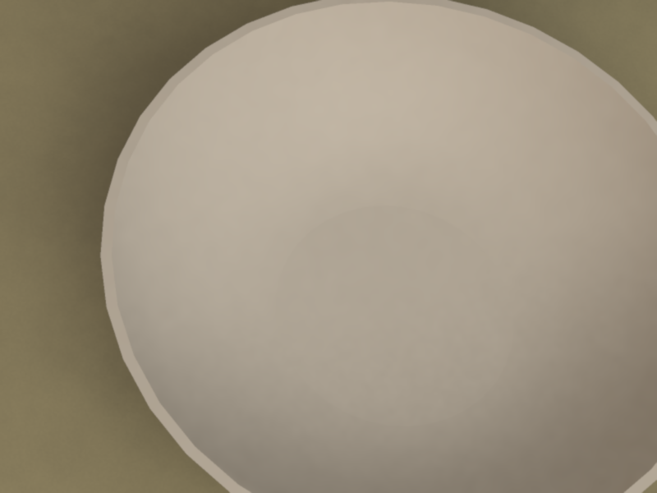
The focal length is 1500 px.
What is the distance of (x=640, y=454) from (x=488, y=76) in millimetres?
131

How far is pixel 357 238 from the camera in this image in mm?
467

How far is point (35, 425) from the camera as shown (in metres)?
0.429

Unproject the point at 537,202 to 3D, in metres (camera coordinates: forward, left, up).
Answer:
(0.474, -0.066, 0.014)

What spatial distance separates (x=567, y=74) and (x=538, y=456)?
0.390 feet

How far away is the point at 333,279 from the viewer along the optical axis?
459 millimetres

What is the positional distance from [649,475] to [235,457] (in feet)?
0.365

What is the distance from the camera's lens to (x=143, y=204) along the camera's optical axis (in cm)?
43.0

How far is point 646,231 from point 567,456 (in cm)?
7.6

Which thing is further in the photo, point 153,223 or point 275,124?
point 275,124

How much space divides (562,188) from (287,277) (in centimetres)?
9.1

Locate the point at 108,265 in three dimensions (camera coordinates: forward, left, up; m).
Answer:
(0.406, 0.060, -0.005)

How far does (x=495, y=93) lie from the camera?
474 mm

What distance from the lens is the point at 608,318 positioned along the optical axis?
1.491 ft

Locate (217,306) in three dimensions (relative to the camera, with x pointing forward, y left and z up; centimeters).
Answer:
(44.5, 3.3, -1.8)

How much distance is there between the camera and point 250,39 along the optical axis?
17.71 inches

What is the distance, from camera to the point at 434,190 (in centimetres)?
47.9

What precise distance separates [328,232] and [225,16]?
0.089 meters

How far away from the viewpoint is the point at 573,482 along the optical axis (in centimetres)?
41.7
